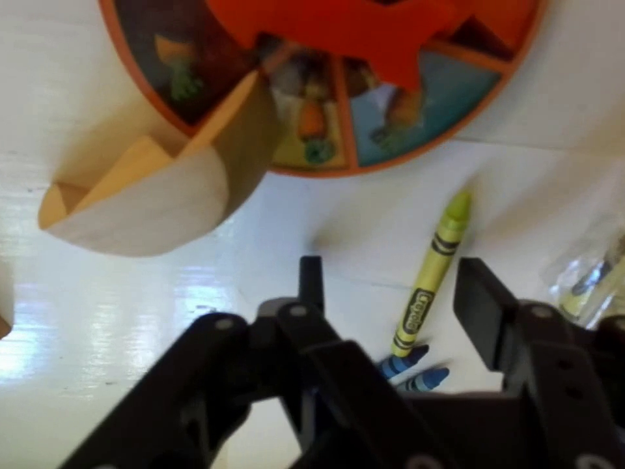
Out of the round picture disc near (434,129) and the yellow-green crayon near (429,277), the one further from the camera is the yellow-green crayon.
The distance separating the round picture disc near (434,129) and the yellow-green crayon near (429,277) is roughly 2.4 inches.
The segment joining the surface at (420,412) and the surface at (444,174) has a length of 3.0 inches.
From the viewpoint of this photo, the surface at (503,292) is 5.5 inches away.
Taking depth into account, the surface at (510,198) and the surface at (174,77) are 4.2 inches apart.
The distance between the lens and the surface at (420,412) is 3.5 inches.
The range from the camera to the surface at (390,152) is 5.2 inches.
